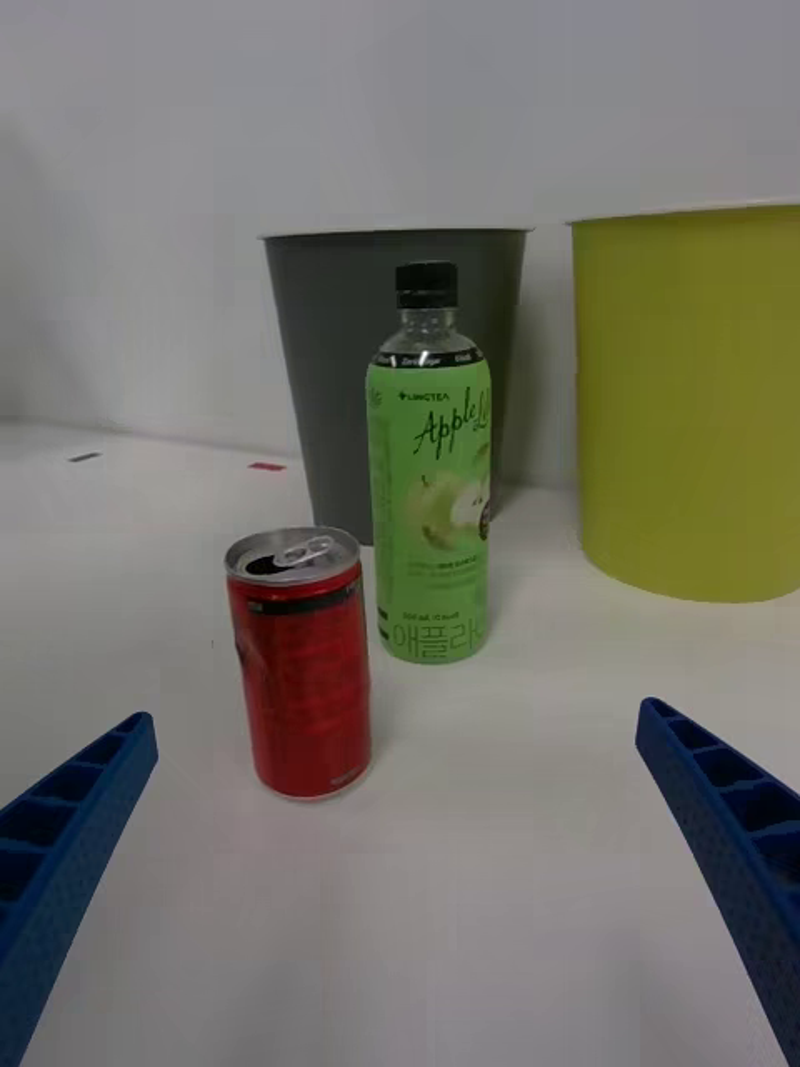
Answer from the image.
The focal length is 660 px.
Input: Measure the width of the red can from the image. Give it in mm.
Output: approx. 51 mm
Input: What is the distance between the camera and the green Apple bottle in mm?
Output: approx. 320 mm
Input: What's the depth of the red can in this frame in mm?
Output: approx. 243 mm
